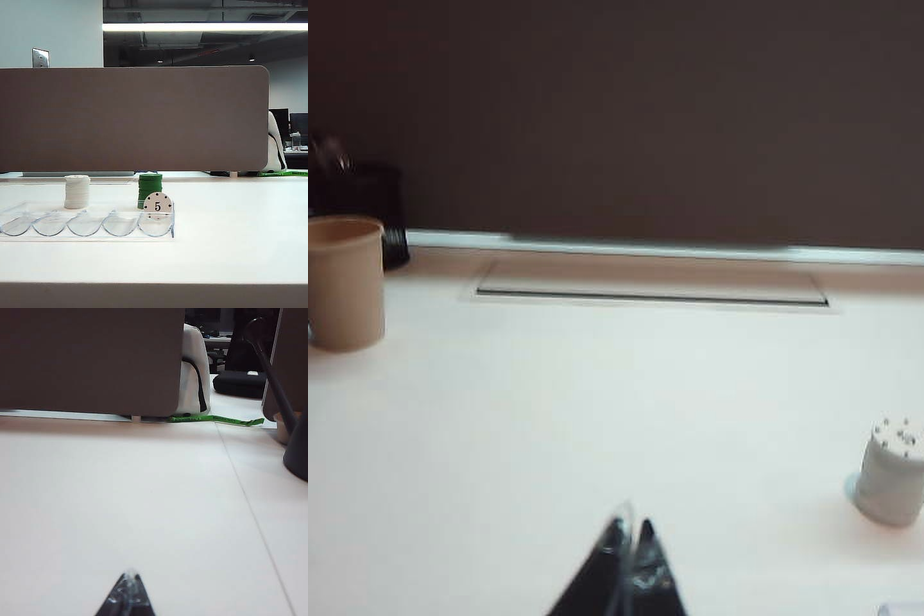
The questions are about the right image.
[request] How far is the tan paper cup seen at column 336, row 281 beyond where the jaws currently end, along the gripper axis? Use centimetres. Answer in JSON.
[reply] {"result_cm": 33.8}
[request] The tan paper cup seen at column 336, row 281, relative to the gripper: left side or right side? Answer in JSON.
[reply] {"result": "left"}
